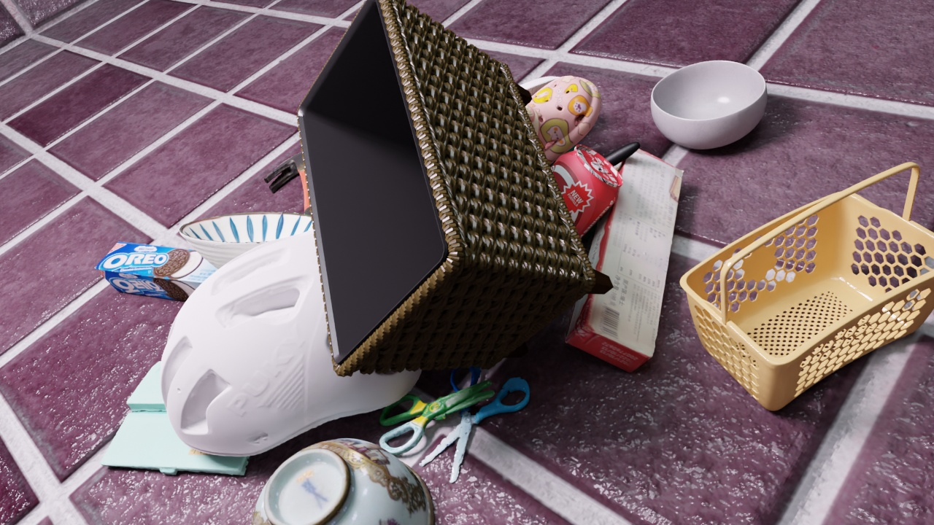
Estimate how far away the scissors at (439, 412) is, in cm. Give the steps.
Edge pixels: (382, 448), (487, 380)
Actual size across the line of sight ≈ 12.0 cm
Size in the image = sqrt((487 - 382)^2 + (448 - 380)^2) = 125 px
Focal length ≈ 670 px
Distance = focal length * actual size / size in the image = 670 * 12.0 / 125 = 64.3 cm
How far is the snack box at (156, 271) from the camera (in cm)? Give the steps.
Edge pixels: (99, 262), (208, 277)
Actual size across the line of sight ≈ 15.0 cm
Size in the image = sqrt((208 - 99)^2 + (277 - 262)^2) = 110 px
Distance = focal length * actual size / size in the image = 670 * 15.0 / 110 = 91.4 cm
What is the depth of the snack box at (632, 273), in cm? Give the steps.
Edge pixels: (660, 158), (605, 361)
Actual size across the line of sight ≈ 22.2 cm
Size in the image = sqrt((660 - 605)^2 + (361 - 158)^2) = 210 px
Distance = focal length * actual size / size in the image = 670 * 22.2 / 210 = 70.8 cm
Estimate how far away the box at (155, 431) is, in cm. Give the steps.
Edge pixels: (102, 457), (248, 458)
Actual size across the line of sight ≈ 16.1 cm
Size in the image = sqrt((248 - 102)^2 + (458 - 457)^2) = 146 px
Distance = focal length * actual size / size in the image = 670 * 16.1 / 146 = 73.9 cm
